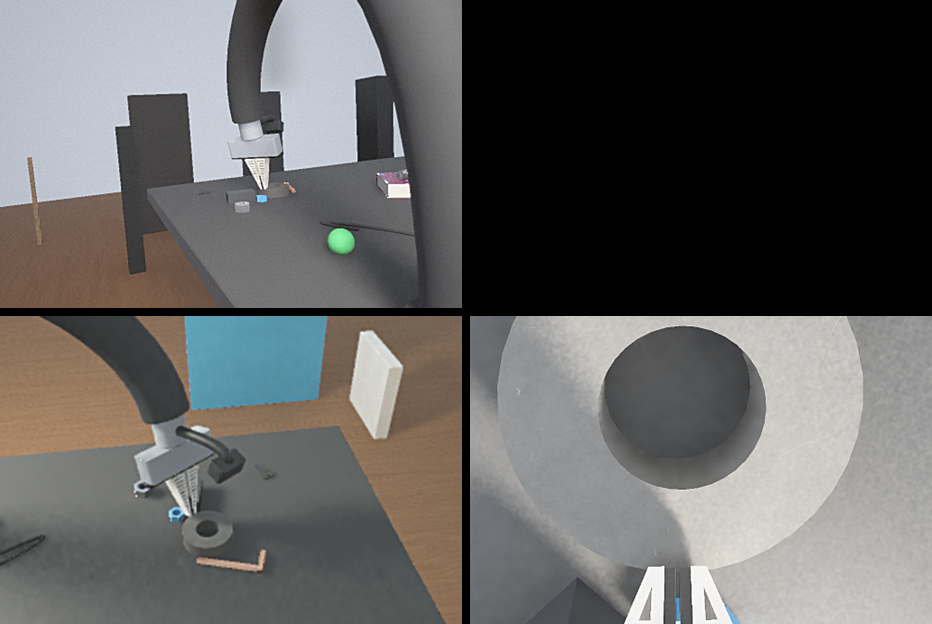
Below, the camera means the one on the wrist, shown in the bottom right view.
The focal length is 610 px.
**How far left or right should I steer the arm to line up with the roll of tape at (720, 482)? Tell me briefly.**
Roughly 0.8 centimeters right.

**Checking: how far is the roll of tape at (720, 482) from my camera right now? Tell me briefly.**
12.0 centimeters, roughly.

